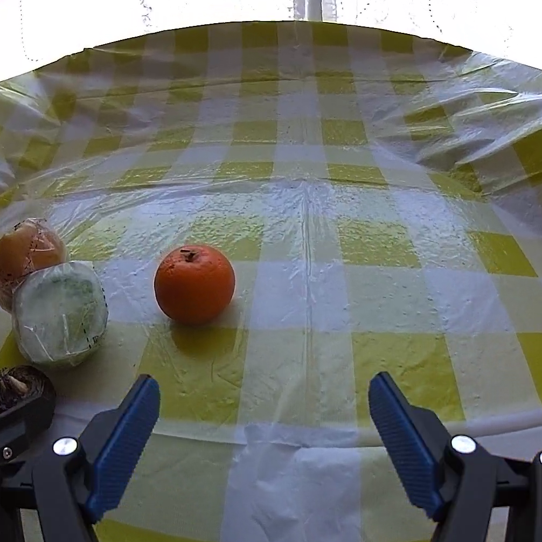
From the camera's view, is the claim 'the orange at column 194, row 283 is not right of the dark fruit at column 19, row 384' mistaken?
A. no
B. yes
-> B
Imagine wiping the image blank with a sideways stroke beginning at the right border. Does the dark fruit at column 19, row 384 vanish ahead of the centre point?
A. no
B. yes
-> A
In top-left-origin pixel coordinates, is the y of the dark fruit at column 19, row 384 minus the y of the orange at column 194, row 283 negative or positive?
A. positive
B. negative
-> A
